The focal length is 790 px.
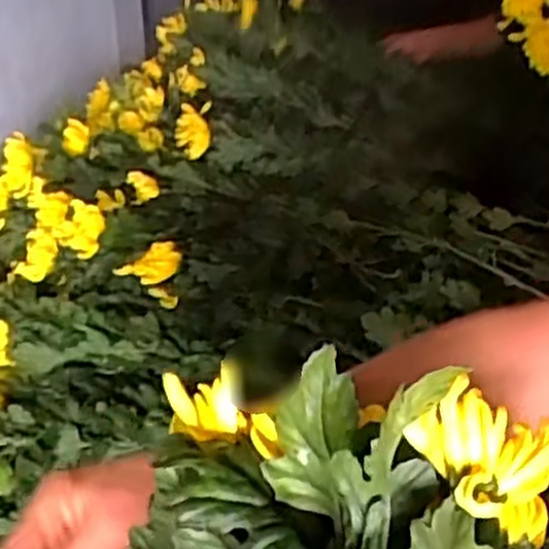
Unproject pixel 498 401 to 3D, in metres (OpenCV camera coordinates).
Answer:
(0.114, 0.065, 0.399)

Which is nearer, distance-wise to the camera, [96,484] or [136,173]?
[96,484]

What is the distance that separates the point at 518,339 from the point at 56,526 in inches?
9.88

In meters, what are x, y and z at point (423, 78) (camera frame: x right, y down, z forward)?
(0.266, -0.348, 1.391)

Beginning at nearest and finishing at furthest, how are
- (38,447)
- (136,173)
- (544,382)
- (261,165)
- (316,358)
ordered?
(316,358) → (544,382) → (38,447) → (136,173) → (261,165)

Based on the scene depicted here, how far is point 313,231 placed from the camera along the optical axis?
104.2 cm

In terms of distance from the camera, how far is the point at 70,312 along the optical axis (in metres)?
1.000

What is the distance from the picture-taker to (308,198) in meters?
1.099

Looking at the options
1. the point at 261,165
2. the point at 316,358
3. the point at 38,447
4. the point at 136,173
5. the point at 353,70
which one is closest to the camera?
the point at 316,358

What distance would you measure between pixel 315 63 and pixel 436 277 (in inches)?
21.14

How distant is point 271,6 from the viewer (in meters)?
1.472

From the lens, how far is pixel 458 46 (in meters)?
1.398

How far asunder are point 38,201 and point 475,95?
0.805 m

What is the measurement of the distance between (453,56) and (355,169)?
389mm

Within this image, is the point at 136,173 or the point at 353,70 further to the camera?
the point at 353,70

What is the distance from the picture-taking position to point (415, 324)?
0.996 m

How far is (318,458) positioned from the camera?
1.105 ft

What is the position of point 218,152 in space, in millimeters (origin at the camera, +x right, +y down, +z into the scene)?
(-76, -168, 1101)

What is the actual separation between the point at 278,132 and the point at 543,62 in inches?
16.42

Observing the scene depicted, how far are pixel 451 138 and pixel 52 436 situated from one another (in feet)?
2.802

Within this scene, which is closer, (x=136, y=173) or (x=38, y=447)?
(x=38, y=447)

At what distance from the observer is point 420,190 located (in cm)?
117.5

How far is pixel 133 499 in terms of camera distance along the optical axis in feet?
1.309
